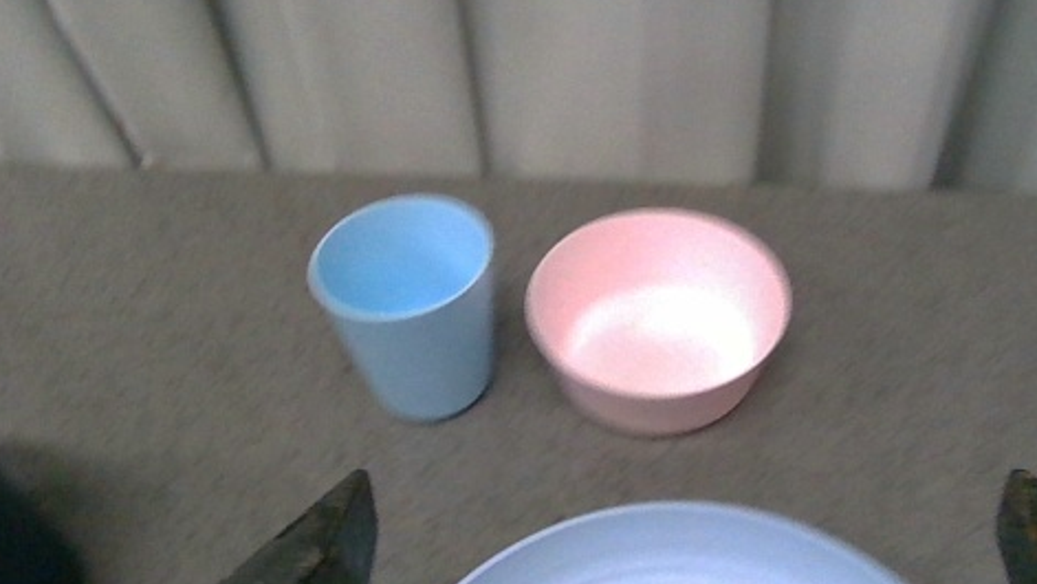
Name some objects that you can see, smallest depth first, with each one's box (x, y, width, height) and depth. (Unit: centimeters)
- blue cup: [308, 194, 185, 227]; 41.9 cm
- pink bowl: [526, 209, 264, 227]; 45.6 cm

